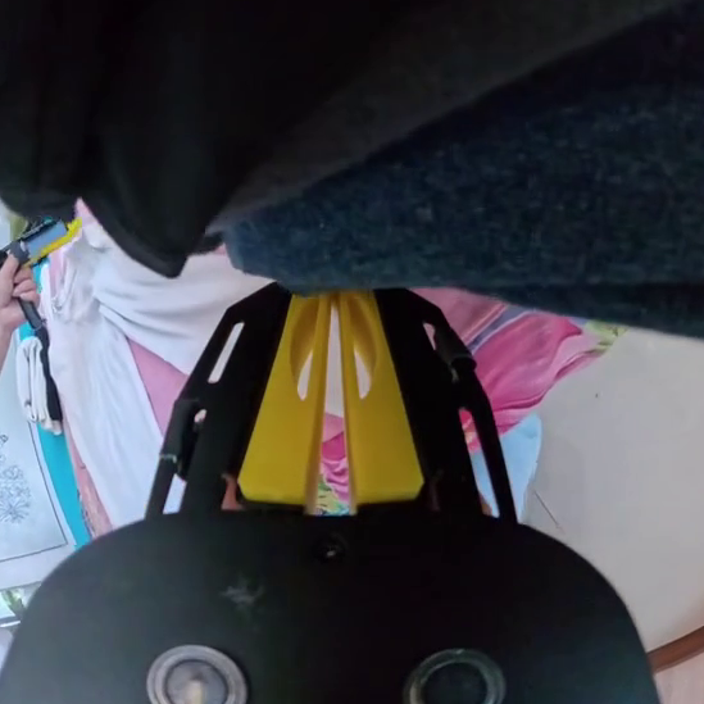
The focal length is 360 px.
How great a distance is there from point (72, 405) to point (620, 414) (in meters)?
1.174

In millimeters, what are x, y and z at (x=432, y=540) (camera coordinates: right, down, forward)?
(12, 30, 53)

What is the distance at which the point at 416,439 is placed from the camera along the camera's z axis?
0.073 metres

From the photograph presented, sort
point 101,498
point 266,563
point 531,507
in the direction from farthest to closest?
point 531,507 > point 101,498 > point 266,563

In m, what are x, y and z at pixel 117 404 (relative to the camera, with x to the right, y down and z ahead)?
(-0.339, 0.091, 0.469)

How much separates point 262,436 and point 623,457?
877mm

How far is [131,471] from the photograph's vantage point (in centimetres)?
47.1

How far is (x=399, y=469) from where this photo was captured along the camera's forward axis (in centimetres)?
6.9

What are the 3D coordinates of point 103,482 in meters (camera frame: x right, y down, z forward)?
(-0.449, 0.265, 0.566)

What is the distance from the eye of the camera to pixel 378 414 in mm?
77

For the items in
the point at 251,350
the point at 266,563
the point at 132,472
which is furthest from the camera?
the point at 132,472

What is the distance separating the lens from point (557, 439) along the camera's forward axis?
73.7cm

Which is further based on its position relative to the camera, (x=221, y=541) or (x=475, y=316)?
(x=475, y=316)

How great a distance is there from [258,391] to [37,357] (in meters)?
1.078

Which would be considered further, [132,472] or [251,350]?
[132,472]

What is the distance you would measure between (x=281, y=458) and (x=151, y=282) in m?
0.359

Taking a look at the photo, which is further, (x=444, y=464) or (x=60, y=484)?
(x=60, y=484)

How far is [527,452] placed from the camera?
0.626m

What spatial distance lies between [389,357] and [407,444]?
2.3 centimetres

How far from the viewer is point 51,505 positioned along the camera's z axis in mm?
1004

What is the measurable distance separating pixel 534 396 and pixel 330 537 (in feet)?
0.732

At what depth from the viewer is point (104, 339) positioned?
1.583ft

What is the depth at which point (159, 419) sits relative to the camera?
0.383 metres
